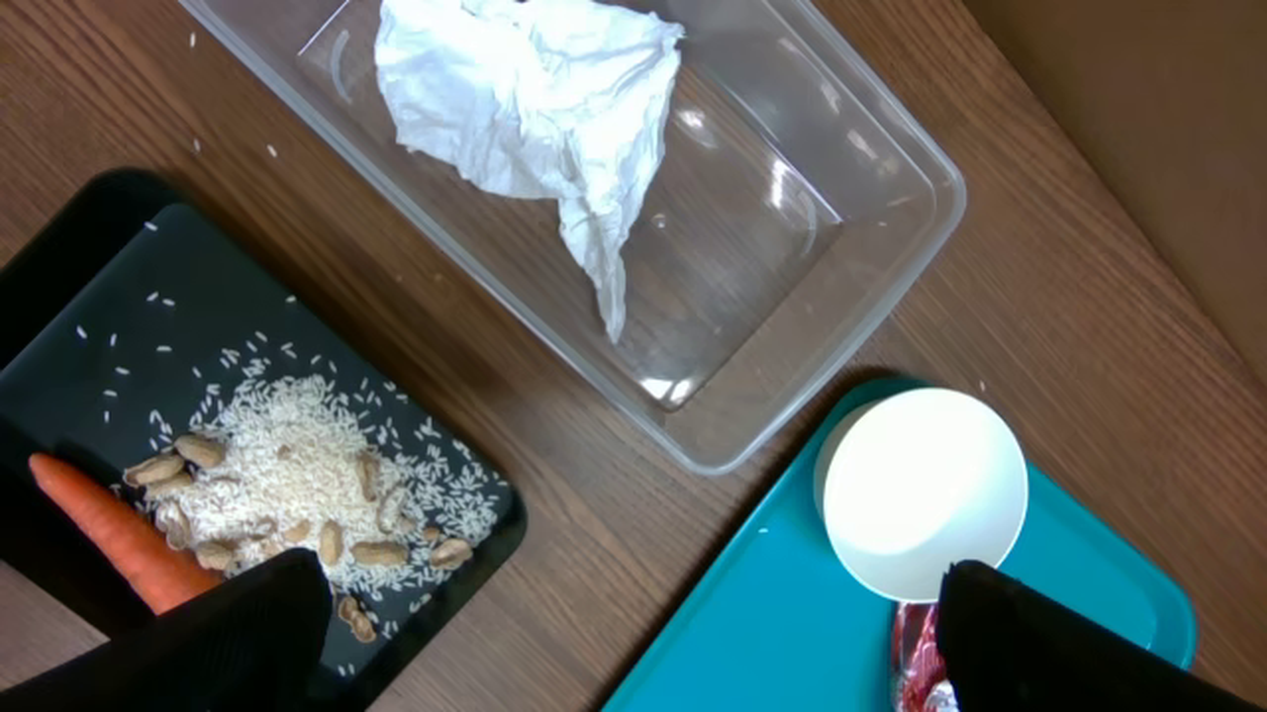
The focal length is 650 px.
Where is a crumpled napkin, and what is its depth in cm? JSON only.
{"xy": [535, 99], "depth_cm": 33.8}
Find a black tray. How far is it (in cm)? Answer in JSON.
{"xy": [82, 258], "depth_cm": 32.3}
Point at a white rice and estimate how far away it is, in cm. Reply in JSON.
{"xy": [297, 459], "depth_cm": 34.8}
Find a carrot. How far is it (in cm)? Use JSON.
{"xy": [115, 533], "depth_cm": 32.7}
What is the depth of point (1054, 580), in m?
0.418
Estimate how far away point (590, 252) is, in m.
0.354
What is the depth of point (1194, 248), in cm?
39.4
